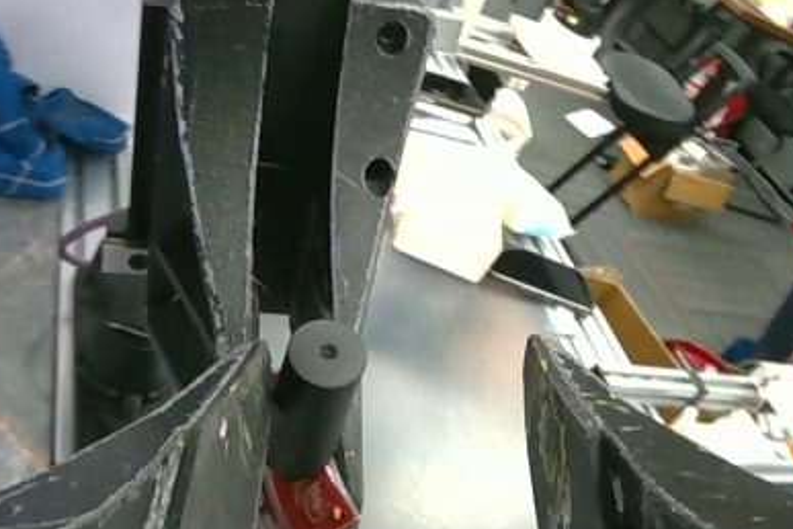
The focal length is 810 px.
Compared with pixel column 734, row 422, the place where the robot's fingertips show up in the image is higher.
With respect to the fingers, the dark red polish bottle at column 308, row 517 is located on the left.
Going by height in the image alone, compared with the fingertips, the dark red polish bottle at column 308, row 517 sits lower.
